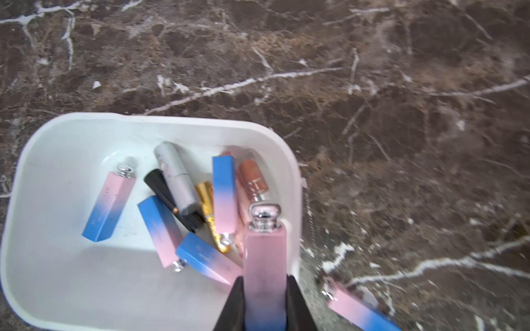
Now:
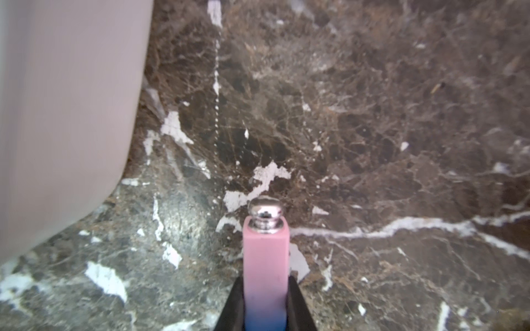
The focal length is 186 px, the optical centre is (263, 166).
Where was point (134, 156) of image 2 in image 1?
hidden
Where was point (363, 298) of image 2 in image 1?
[417, 317]
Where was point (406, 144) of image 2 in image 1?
[411, 220]
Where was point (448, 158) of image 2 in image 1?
[439, 222]
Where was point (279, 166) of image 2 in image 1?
[346, 244]
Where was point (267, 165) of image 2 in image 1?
[340, 245]
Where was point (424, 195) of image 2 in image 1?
[432, 245]
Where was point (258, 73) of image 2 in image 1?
[327, 202]
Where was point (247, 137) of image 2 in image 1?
[328, 233]
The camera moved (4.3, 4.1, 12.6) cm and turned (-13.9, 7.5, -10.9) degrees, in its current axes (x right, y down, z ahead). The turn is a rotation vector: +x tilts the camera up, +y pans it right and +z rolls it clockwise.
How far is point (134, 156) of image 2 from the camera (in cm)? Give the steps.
Same point in image 1: hidden, so can't triangulate
Estimated depth: about 9.6 cm
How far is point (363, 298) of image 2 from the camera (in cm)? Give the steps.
Same point in image 1: (417, 317)
Lens distortion: small, but non-square pixels can throw off triangulation
Estimated depth: about 12.0 cm
